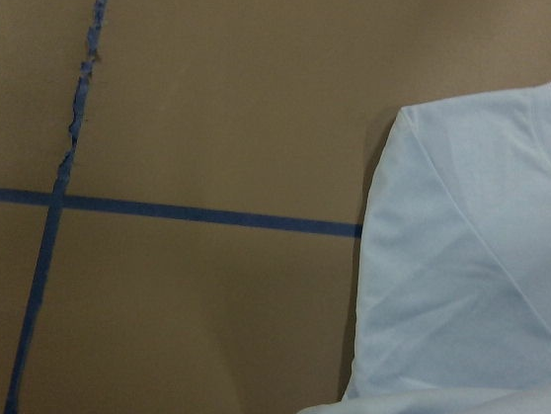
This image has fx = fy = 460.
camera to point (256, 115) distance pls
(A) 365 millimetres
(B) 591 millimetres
A
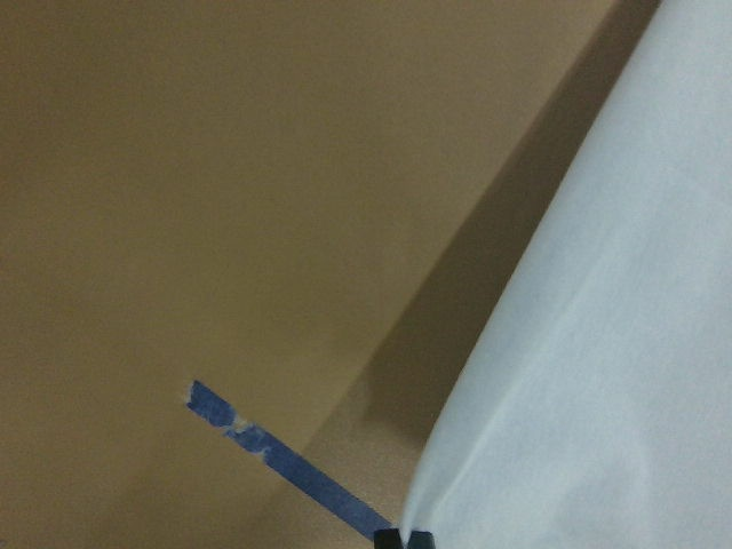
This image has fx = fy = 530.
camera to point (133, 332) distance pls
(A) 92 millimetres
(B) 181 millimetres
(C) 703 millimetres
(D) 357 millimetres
B
